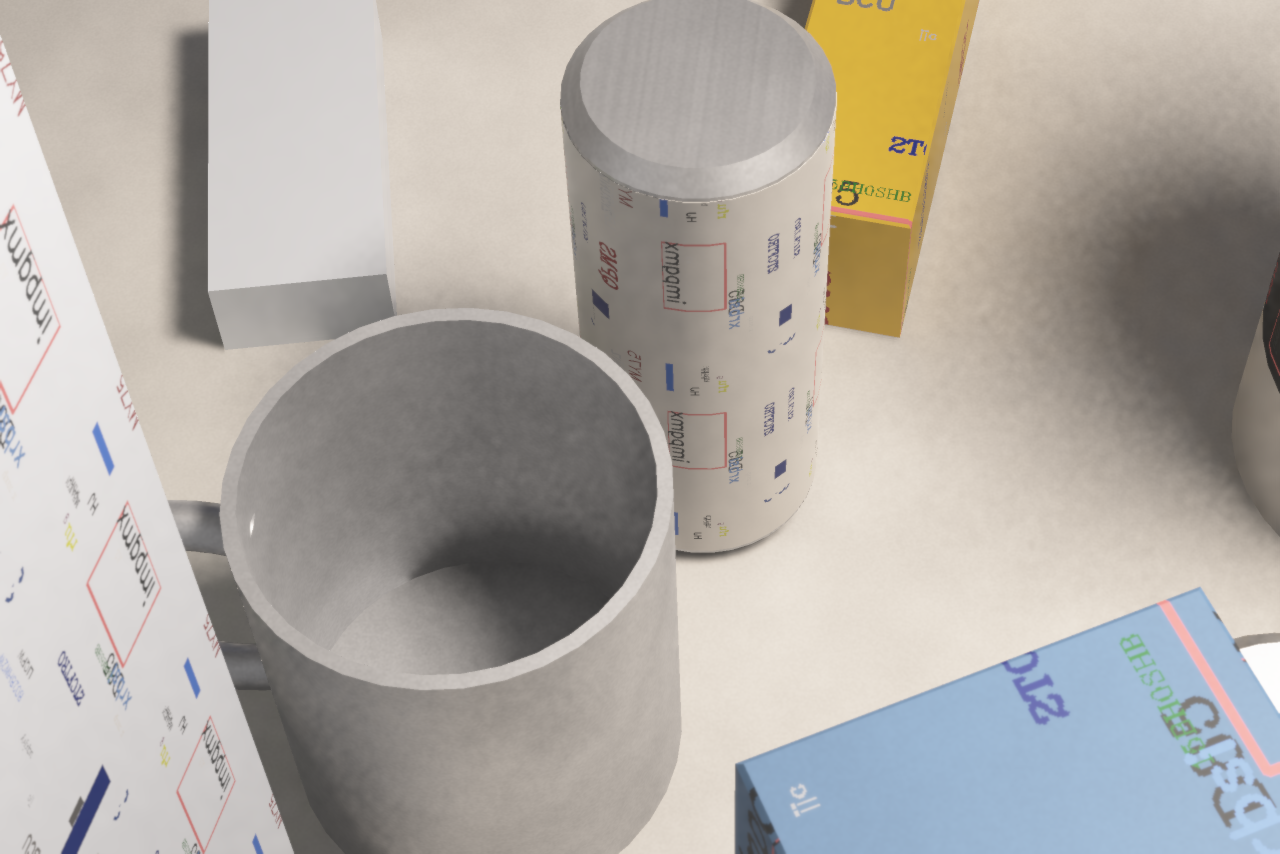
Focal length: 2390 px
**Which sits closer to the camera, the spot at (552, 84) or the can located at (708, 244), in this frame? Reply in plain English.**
The can located at (708, 244) is the nearer one.

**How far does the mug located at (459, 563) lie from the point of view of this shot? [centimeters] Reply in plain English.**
About 54.7 centimeters from the camera.

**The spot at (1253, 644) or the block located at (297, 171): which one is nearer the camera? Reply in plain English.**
Going with the spot at (1253, 644).

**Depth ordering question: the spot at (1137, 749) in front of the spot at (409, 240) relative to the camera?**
yep

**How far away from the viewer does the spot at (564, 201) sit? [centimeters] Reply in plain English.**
Close to 61.2 centimeters.

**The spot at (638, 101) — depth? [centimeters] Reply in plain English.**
45.2 centimeters, roughly.

